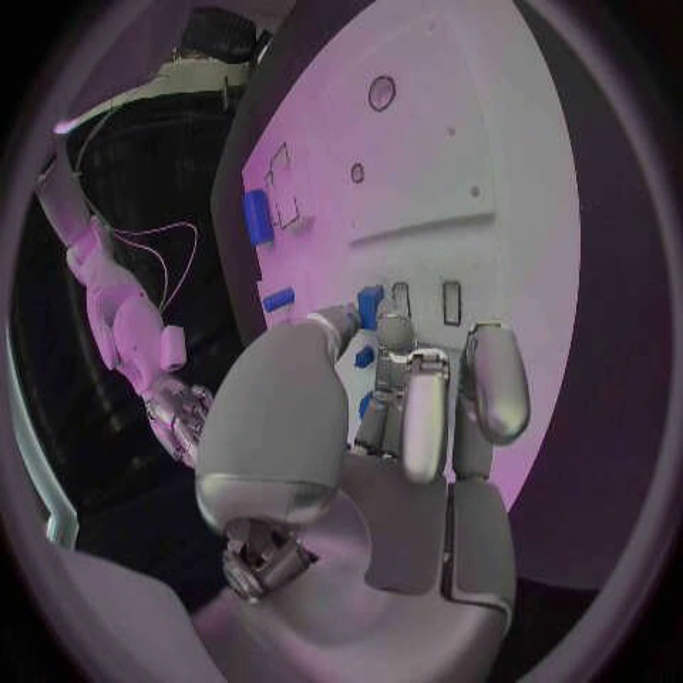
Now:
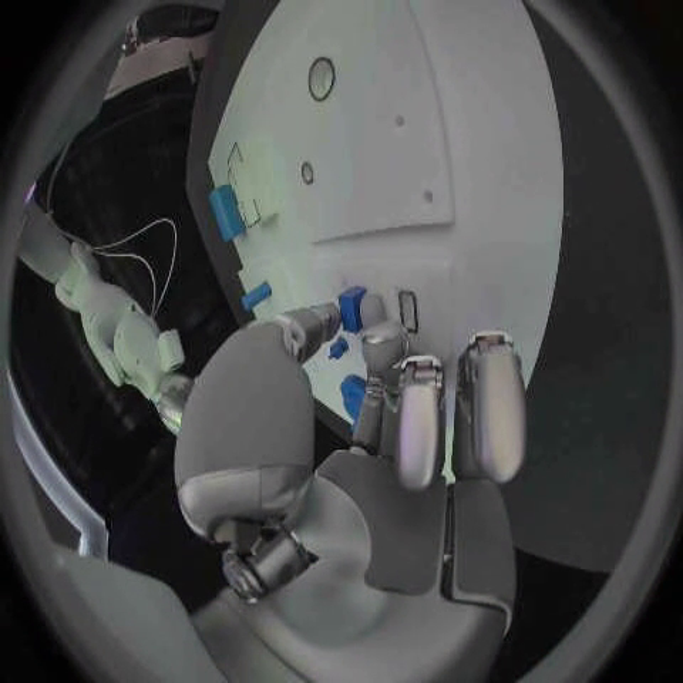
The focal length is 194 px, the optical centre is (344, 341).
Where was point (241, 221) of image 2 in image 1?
[272, 224]
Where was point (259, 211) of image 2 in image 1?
[299, 209]
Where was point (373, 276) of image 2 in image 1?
[416, 270]
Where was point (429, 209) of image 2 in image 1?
[474, 203]
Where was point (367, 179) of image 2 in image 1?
[418, 177]
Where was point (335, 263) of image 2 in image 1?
[374, 261]
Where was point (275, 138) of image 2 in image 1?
[326, 141]
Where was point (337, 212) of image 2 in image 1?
[385, 208]
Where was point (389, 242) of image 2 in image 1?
[433, 238]
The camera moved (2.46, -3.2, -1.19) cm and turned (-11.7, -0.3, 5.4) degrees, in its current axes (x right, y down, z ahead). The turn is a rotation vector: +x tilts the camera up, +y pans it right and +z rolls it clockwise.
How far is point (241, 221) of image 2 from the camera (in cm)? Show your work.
In image 1: (272, 224)
Lens distortion: too large to triangulate
Estimated depth ≈ 21.4 cm
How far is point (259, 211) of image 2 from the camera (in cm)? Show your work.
In image 1: (299, 209)
Lens distortion: too large to triangulate
Estimated depth ≈ 15.5 cm
